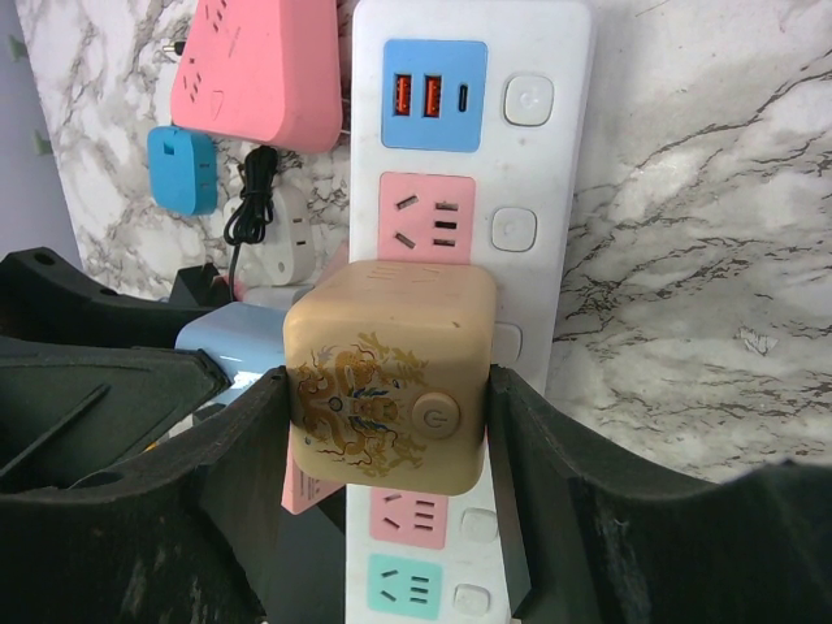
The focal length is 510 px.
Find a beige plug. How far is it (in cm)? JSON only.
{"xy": [390, 351], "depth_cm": 13.3}
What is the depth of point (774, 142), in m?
0.15
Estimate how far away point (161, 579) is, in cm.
6.5
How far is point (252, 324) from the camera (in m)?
0.18
